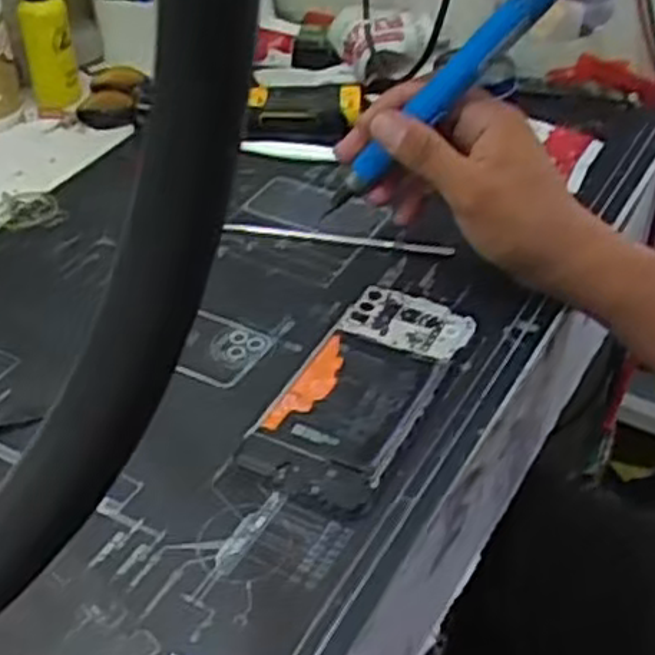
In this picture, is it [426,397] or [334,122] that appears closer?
[426,397]

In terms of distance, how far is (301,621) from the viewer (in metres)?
0.408

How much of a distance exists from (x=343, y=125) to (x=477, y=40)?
0.653ft

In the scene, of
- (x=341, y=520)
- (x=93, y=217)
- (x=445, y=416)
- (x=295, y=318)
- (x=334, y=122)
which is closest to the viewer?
(x=341, y=520)

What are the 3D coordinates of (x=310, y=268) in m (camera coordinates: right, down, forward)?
(-0.010, -0.035, 0.591)

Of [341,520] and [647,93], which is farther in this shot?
[647,93]

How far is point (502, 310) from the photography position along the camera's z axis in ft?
1.832

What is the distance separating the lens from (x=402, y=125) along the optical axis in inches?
20.88

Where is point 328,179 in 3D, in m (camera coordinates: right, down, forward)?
(0.001, -0.099, 0.665)

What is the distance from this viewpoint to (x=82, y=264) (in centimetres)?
59.8

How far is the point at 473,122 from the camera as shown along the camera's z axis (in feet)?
1.768

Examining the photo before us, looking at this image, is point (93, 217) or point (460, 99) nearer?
point (460, 99)

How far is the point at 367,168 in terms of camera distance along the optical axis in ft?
1.857

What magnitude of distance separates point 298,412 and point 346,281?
4.76 inches

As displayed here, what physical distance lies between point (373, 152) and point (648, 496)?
34.14 inches

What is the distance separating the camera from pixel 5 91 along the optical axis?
711 mm

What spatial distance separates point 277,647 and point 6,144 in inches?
17.96

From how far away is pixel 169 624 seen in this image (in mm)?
405

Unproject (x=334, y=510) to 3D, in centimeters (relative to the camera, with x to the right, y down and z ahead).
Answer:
(0.3, 8.4, 44.7)

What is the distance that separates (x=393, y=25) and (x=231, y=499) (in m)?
0.453

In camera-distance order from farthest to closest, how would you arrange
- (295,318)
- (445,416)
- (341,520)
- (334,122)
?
(334,122) > (295,318) > (445,416) > (341,520)

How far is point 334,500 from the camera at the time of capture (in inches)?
17.70

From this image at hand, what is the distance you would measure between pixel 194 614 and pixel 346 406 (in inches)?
5.25
